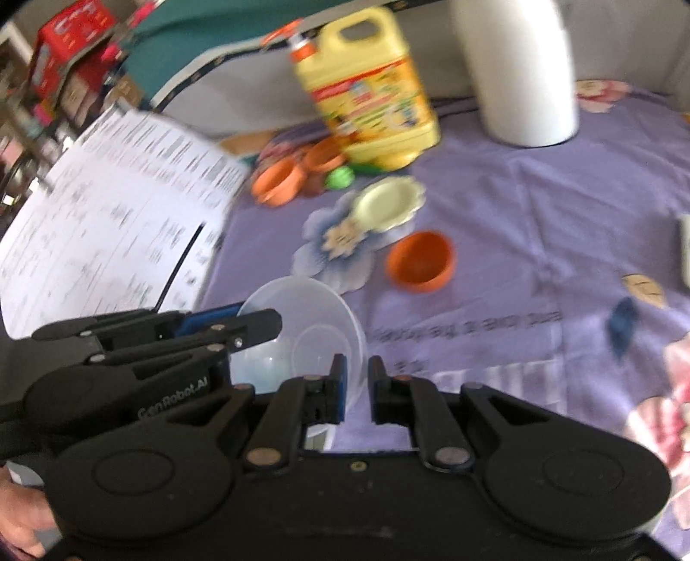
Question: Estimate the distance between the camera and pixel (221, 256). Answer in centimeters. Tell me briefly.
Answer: The camera sees pixel (221, 256) at a depth of 53.5 centimeters.

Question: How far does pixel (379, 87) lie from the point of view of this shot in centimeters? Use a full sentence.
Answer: From where the picture was taken, pixel (379, 87) is about 36.7 centimeters away.

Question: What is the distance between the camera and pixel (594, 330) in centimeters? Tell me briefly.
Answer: The picture puts pixel (594, 330) at a depth of 21.7 centimeters.

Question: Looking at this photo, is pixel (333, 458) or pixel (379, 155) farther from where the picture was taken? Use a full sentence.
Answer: Between pixel (333, 458) and pixel (379, 155), the object deeper in the scene is pixel (379, 155).

